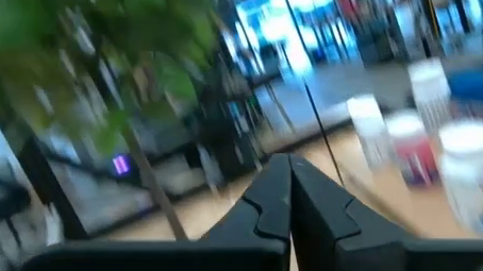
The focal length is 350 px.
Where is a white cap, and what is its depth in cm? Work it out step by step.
Position in the image: (467, 136)
Endpoints: (463, 119), (470, 154)
Size in the image = sqrt((470 - 463)^2 + (154 - 119)^2) = 36 px
Physical size: about 3.0 cm
Depth = focal length * physical size / size in the image = 350 * 3.0 / 36 = 29.2 cm
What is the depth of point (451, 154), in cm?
28.4
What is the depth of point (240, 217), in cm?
6.6
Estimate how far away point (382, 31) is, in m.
3.118
